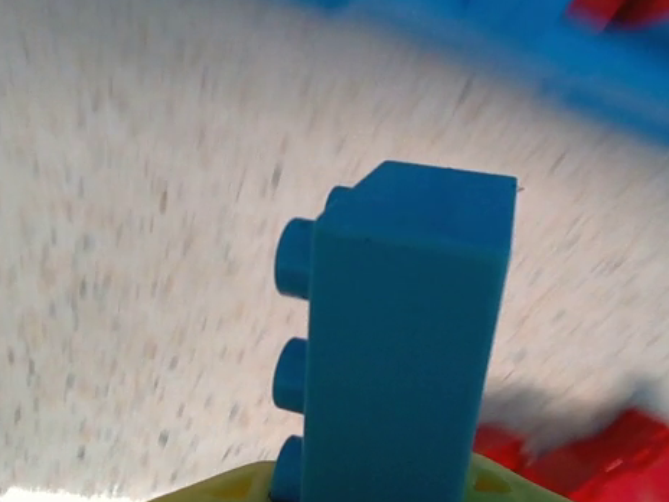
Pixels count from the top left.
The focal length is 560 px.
Checking: how far is the table located at (61, 227) from the spot at (45, 331)? Report lengths in mm.

My estimate is 35 millimeters.

Checking: how far is the spot at (159, 176) from the light blue brick located at (400, 400)? Report lengths in mm.

My estimate is 158 millimeters.

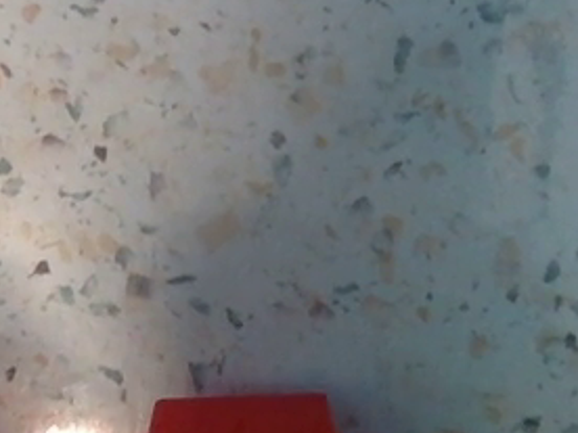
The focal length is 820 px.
Checking: how far is the spot at (403, 388) from the spot at (486, 21)? Report lengths in mm.

My estimate is 41 millimeters.

Checking: how far is the spot at (112, 254) from the spot at (7, 195)? Report lengths in mm.

My estimate is 14 millimeters.

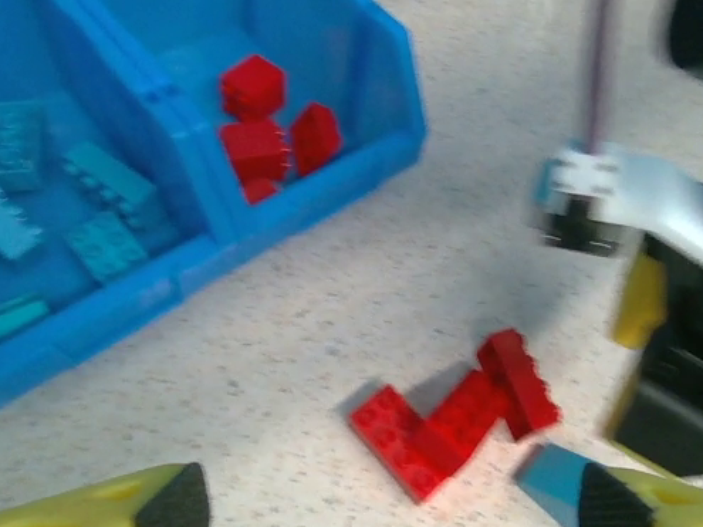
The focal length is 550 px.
Checking: how far is the red group located at (458, 415) from the bin wall located at (328, 178)? Report lengths in mm.

My estimate is 166 millimeters.

Checking: how far is the spot at (641, 475) from the spot at (489, 246)? Report lengths in mm.

My estimate is 334 millimeters.

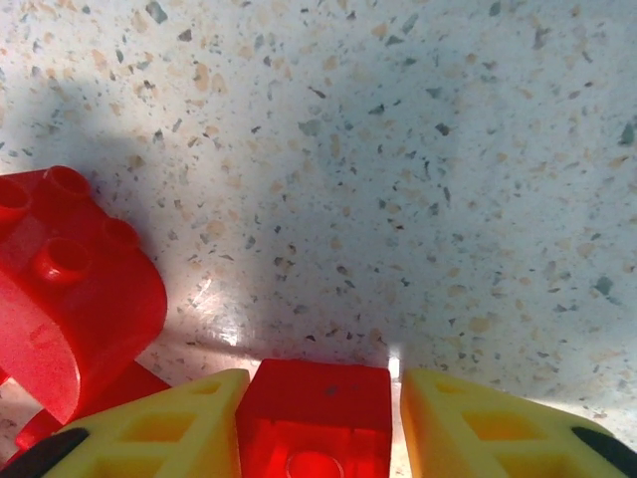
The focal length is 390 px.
Checking: how far is the small red plastic bricks located at (70, 269) from the spot at (32, 25)? Report lengths in mm.

My estimate is 57 millimeters.

Checking: how far is the spot at (144, 370) from the spot at (316, 116)? Report lengths in mm.

My estimate is 84 millimeters.

